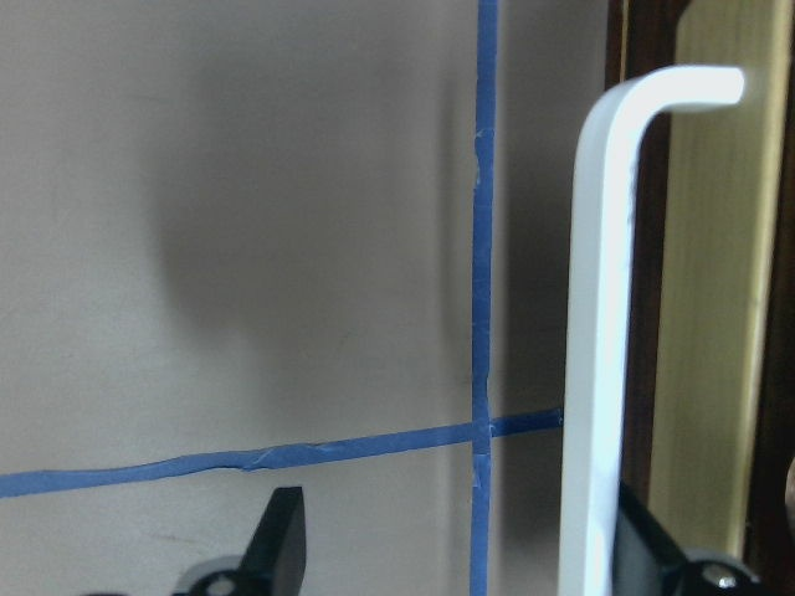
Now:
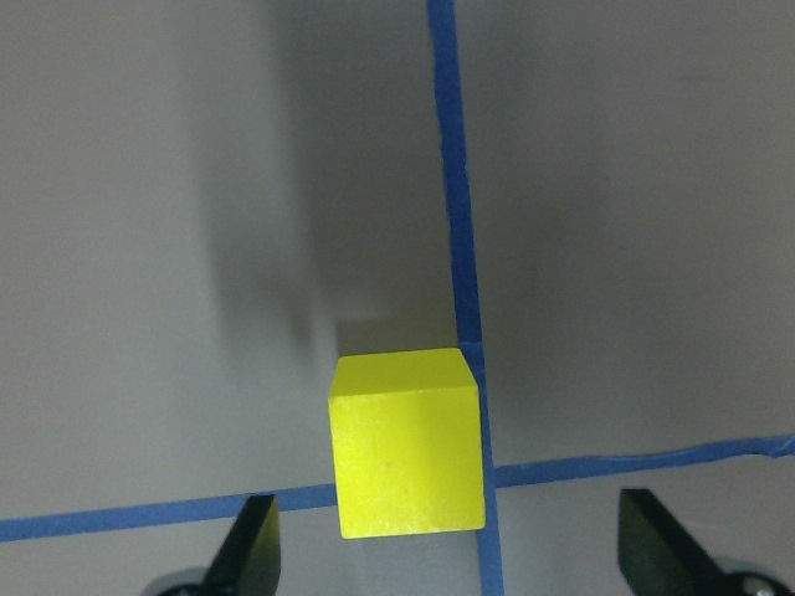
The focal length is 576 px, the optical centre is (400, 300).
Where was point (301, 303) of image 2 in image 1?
out of view
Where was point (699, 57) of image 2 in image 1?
[152, 78]
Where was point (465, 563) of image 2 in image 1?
out of view
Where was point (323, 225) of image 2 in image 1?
out of view
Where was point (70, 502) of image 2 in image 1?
out of view
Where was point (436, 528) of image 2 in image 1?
out of view
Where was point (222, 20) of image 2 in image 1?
out of view
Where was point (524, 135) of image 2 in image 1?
out of view
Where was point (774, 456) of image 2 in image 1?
[248, 469]
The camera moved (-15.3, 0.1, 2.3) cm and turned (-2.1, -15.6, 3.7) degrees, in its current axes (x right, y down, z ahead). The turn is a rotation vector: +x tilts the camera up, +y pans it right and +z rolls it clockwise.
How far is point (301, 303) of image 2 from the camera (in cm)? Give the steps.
In image 1: out of view, so can't triangulate
Depth ≈ 23.1 cm
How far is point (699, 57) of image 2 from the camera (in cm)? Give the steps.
In image 1: (152, 78)
Lens distortion: small
Corrected for the turn = (152, 78) rotated by (2.1, 15.6, -3.7) degrees = (307, 82)
Parallax in x = 307 - 699 = -392 px
Pixels from centre = 307 - 400 = -93 px
Depth = (focal length * move right - pixels from centre * move ahead) / parallax = (576 * (-15.3) - (-93) * 2.3) / (-392) = (-8812.8 - (-213.9)) / (-392) = -8598.9 / (-392) = 21.9 cm
